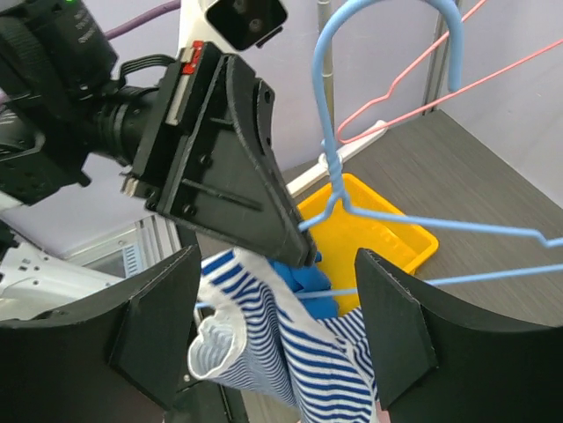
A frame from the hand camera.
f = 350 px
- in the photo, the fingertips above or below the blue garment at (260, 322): Above.
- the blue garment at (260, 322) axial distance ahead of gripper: 11 mm.
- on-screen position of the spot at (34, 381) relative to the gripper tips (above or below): Below.
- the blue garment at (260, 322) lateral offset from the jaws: Left 12 mm.
